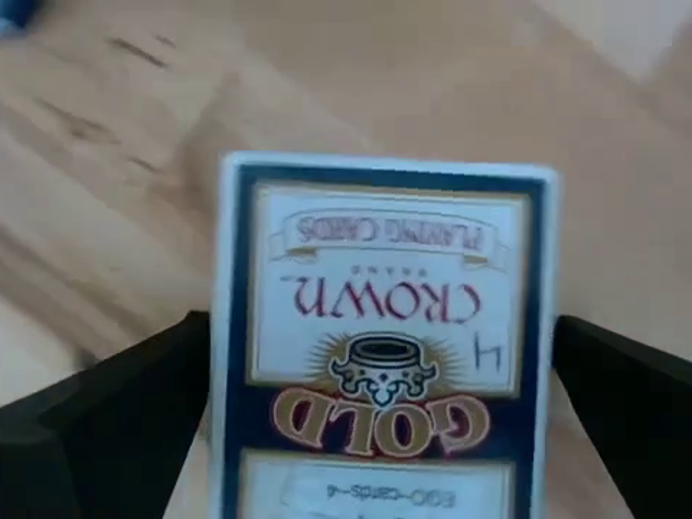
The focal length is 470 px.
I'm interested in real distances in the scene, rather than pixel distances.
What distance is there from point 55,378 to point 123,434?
0.043m

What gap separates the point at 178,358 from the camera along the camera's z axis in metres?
0.085

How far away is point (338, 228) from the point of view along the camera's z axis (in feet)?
0.269

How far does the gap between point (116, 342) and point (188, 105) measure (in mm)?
53

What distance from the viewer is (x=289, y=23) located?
9.9cm

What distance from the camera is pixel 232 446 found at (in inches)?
3.26

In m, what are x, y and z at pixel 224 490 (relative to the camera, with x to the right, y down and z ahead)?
(-0.022, 0.041, 0.083)

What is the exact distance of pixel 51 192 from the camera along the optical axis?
0.099 meters

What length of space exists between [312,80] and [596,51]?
6.2 centimetres

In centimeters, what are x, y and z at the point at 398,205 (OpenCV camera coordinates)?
(0.9, -0.9, 8.2)

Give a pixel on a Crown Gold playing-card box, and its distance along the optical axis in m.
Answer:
(384,247), 0.082 m

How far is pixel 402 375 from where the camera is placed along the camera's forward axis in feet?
0.271

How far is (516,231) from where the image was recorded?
0.082 meters

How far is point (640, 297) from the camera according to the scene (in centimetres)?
10.3

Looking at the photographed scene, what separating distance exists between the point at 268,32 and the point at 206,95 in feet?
0.062
